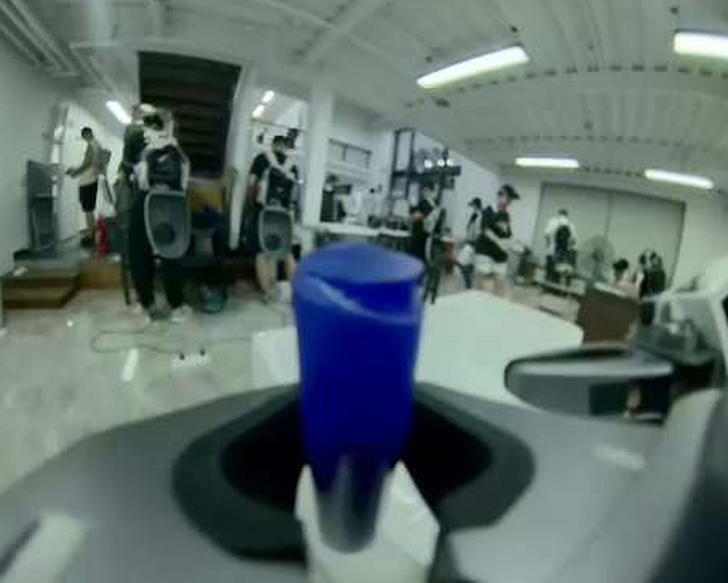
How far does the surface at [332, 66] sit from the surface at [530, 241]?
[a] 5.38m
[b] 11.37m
[a] 5.38m

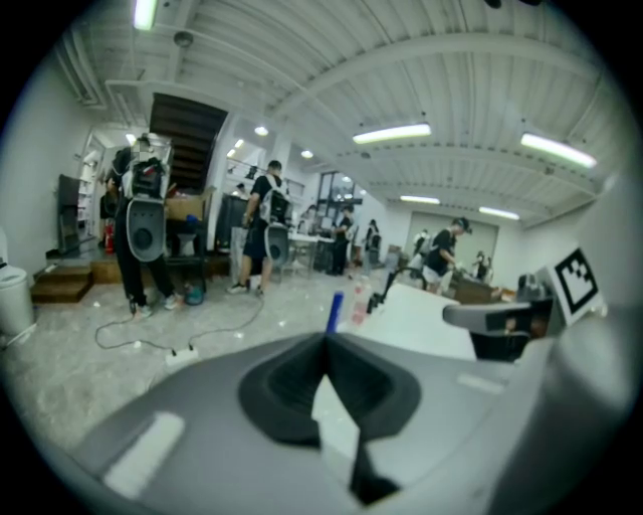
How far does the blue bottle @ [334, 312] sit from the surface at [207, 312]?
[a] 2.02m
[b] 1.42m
[b] 1.42m

